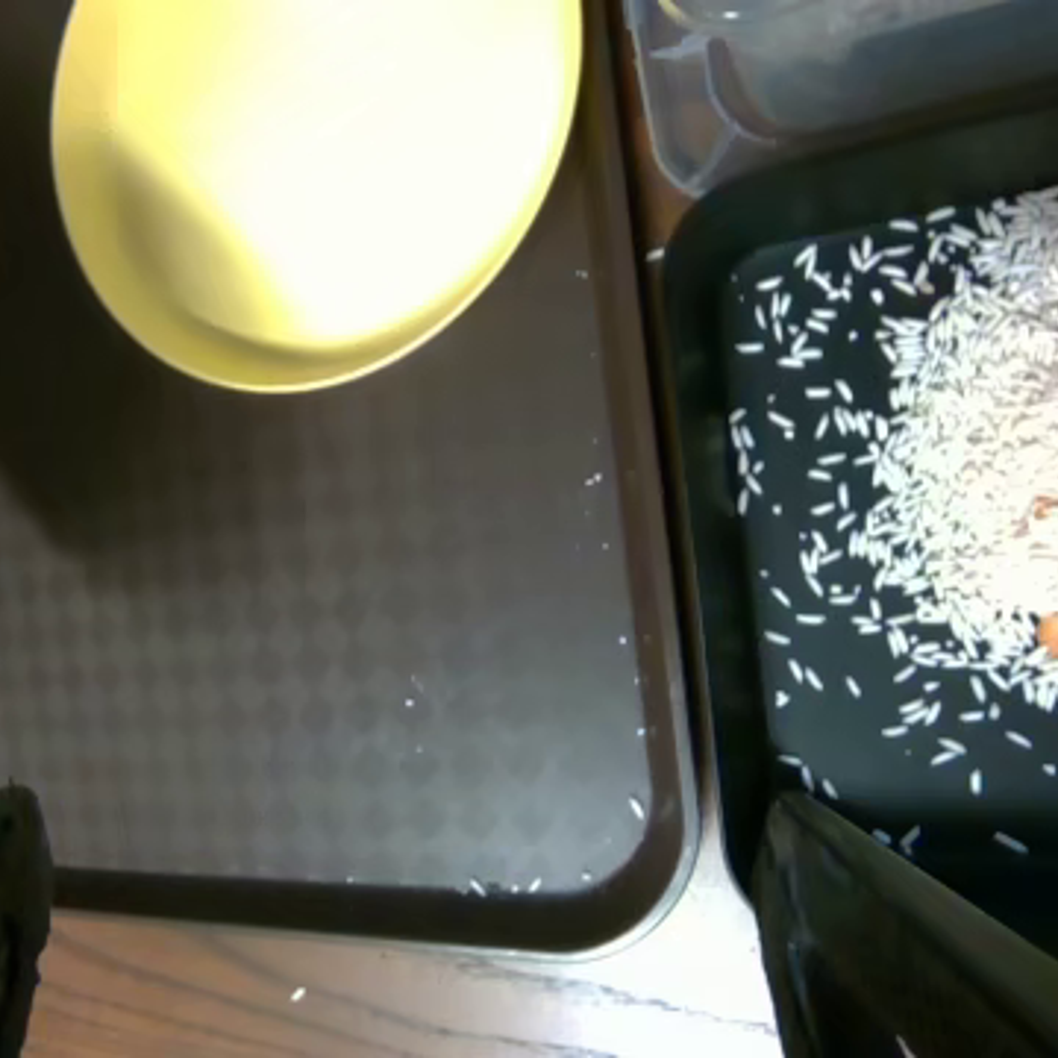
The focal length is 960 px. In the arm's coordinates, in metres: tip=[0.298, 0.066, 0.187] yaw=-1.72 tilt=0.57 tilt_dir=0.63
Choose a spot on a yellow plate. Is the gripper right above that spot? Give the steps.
Yellow plate: pixel (312, 142)
Where the gripper would land: (670, 628)
Error right in the picture: about -0.114 m
Error up in the picture: about 0.151 m
Picture right, in the arm's axes = (cos(yaw), sin(yaw)) = (cos(-1.72), sin(-1.72)) = (-0.149, -0.989)
Picture up, in the arm's axes = (-sin(yaw), cos(yaw)) = (0.989, -0.149)
Move = error right * picture right + error up * picture up = -0.114 * (-0.149, -0.989) + 0.151 * (0.989, -0.149) = (0.166, 0.090) m
Goal = tip + move = (0.298, 0.066) + (0.166, 0.090) = (0.464, 0.156) m
Length of the move = sqrt(0.166^2 + 0.090^2) = 0.189 m
Lined up (within 0.02 m)? 0.189 >= 0.02, so no
